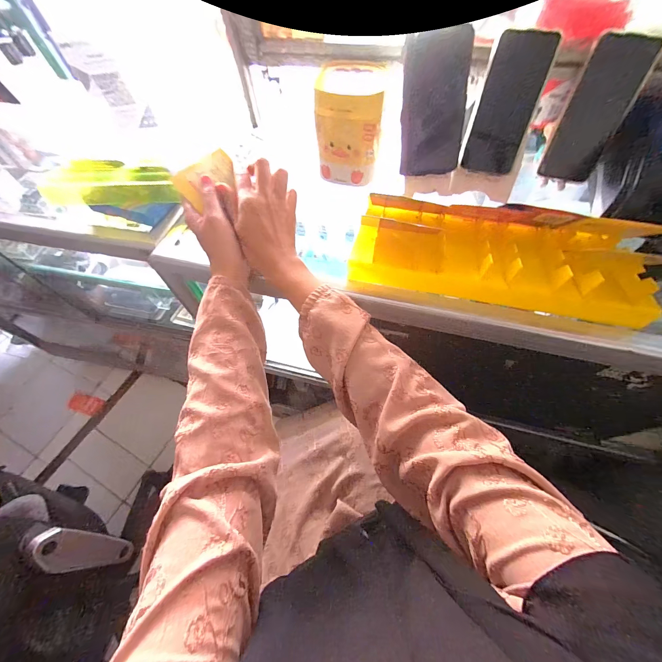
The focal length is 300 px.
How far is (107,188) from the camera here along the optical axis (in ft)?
1.430

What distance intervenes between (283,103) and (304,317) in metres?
0.543

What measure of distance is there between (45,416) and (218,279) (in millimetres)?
1555

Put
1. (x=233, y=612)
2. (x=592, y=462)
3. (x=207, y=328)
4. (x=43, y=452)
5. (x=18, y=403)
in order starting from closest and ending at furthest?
(x=233, y=612) < (x=207, y=328) < (x=592, y=462) < (x=43, y=452) < (x=18, y=403)

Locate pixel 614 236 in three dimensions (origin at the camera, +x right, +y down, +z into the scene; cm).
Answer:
(36.6, -12.2, 38.2)

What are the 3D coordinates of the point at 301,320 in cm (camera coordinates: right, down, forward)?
(-3.5, -1.3, 35.7)

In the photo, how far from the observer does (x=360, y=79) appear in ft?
1.401

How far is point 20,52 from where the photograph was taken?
59.0 cm

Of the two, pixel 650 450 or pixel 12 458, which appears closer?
pixel 650 450

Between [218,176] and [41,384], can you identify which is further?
[41,384]

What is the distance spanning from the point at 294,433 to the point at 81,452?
1.044 metres

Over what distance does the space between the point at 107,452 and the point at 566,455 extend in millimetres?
1583

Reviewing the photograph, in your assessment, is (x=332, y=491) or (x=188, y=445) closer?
(x=188, y=445)

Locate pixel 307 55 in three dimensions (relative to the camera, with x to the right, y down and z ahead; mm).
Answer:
(-36, -420, 451)

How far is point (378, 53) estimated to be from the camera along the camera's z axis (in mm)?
445

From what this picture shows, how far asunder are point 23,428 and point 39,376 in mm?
228

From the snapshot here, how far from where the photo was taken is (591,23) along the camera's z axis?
0.402 meters

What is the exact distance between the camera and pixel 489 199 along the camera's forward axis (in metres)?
0.463

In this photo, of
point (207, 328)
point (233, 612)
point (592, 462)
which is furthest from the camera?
point (592, 462)

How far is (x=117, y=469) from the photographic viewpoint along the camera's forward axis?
4.091 ft

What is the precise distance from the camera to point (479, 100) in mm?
417

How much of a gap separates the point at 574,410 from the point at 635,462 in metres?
0.142

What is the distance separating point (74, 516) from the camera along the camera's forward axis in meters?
0.626
